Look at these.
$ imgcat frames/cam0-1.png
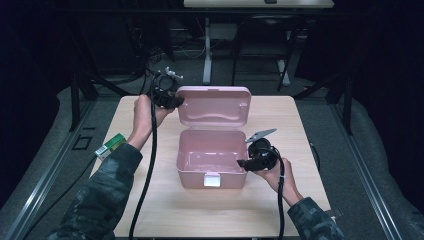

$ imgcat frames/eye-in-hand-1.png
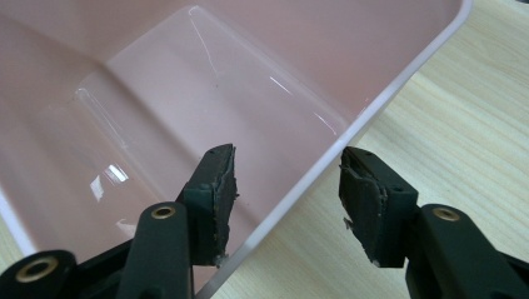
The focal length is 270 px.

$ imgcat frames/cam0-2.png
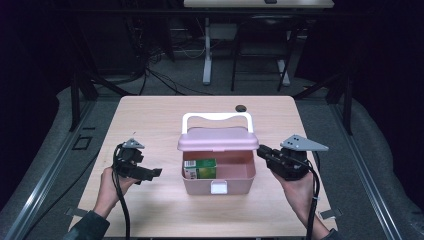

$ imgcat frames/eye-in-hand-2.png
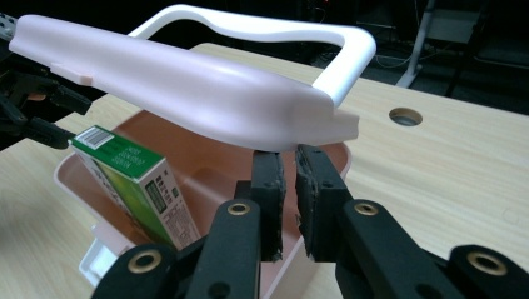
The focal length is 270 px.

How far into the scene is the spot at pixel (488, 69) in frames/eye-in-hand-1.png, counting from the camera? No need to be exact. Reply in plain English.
0.23 m.

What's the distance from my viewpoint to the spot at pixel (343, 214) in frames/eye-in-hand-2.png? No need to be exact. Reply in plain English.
Around 0.07 m.

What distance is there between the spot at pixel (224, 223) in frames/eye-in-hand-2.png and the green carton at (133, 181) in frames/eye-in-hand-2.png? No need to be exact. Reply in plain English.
It's about 0.15 m.

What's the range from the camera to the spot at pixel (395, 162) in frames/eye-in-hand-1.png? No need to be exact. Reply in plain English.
The depth is 0.20 m.

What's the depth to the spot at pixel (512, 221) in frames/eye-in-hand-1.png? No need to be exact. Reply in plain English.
Estimated at 0.18 m.

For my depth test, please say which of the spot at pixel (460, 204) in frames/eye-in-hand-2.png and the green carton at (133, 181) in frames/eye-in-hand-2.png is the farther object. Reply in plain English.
The farther one is the spot at pixel (460, 204) in frames/eye-in-hand-2.png.

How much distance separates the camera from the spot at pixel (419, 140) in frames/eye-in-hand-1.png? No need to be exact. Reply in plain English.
0.21 m or so.

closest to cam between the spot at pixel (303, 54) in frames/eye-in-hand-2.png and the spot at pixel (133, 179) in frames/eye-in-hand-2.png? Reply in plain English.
It's the spot at pixel (133, 179) in frames/eye-in-hand-2.png.

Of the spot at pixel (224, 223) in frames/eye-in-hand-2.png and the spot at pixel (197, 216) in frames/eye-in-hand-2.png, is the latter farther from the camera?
Yes

